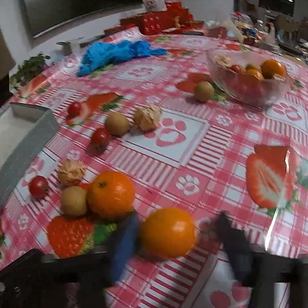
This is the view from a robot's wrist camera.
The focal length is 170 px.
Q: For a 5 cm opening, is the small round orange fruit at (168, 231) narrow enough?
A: yes
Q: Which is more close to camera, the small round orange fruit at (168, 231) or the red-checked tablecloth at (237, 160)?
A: the small round orange fruit
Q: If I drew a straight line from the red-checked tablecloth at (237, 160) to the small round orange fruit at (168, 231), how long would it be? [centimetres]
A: 10.0 cm
